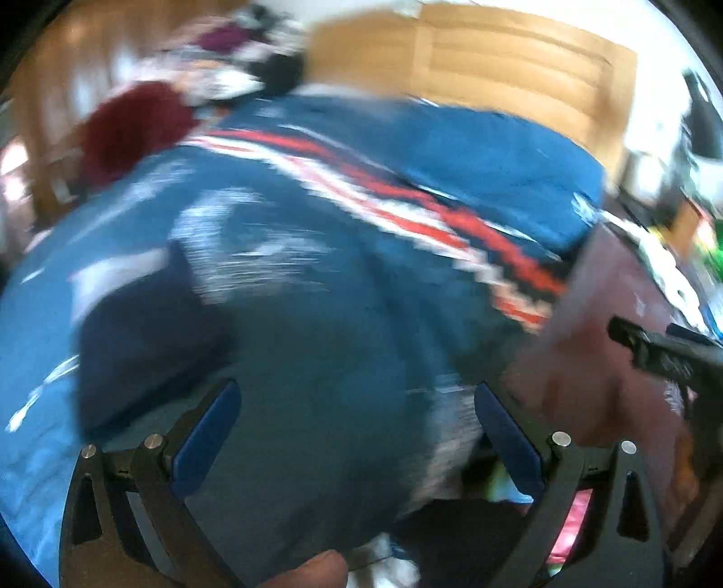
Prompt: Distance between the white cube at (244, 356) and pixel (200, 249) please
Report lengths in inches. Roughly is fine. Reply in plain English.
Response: I can't answer that: there isn't a white cube in the photo.

Prompt: Between pixel (518, 130) and pixel (176, 178), which is nearer the lens? Reply in plain English.
Response: Comparing how far pixel (176, 178) and pixel (518, 130) are from the camera, the nearer is pixel (518, 130).

Prompt: What's the range from the camera to pixel (549, 232)? Report lengths in inches. Roughly is fine. Reply in plain English.
Response: The distance from the camera to pixel (549, 232) comes out to 14 inches.

Prompt: Find the depth of the blue bedspread at (361, 217). Report lengths in inches. Roughly is fine. Reply in plain English.
Response: In this image, the depth of the blue bedspread at (361, 217) is roughly 17 inches.

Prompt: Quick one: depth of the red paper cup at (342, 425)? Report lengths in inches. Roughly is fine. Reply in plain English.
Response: I can't answer that: there isn't a red paper cup in the photo.

